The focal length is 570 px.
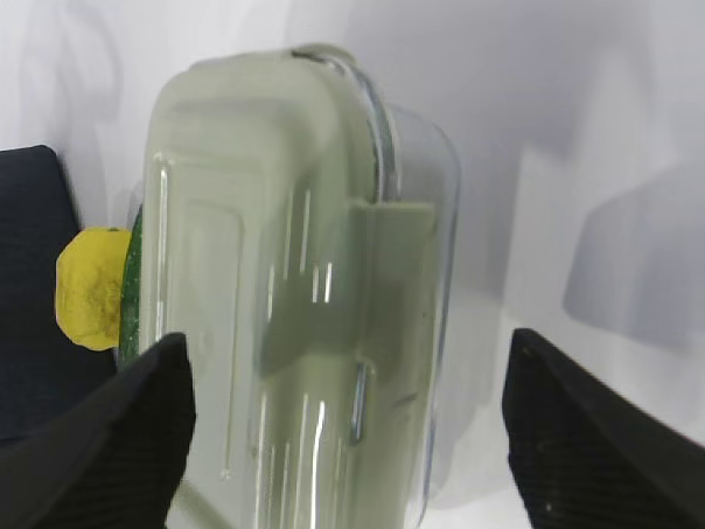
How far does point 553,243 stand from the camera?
145 millimetres

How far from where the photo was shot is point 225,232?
14.2 cm

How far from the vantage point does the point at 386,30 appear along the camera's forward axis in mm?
182

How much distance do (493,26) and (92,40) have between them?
31.9 cm

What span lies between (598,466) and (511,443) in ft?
0.12

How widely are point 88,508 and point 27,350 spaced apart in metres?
0.30

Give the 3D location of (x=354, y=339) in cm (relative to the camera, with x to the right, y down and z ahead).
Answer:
(0.0, 1.6, 12.4)

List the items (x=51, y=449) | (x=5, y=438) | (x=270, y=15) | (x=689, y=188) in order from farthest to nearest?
1. (x=5, y=438)
2. (x=270, y=15)
3. (x=689, y=188)
4. (x=51, y=449)

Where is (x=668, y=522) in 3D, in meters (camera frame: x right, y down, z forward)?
(0.035, 0.028, 0.064)

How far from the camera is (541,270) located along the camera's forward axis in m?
0.15

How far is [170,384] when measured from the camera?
0.11m

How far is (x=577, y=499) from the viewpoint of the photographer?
90 mm

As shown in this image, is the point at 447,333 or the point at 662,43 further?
the point at 447,333

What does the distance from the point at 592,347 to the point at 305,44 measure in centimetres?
14.7

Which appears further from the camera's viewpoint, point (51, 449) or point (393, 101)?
point (393, 101)

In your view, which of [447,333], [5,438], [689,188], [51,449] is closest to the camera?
[51,449]

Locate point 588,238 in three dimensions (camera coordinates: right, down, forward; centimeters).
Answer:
(5.7, -0.6, 13.8)

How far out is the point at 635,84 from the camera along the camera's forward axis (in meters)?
0.13

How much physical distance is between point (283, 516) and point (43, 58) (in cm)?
46.0

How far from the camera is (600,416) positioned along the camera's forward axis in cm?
8.6

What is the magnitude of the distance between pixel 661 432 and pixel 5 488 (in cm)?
8.5

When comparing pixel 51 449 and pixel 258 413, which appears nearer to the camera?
pixel 51 449

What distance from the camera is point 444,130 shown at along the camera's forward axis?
16.8 cm
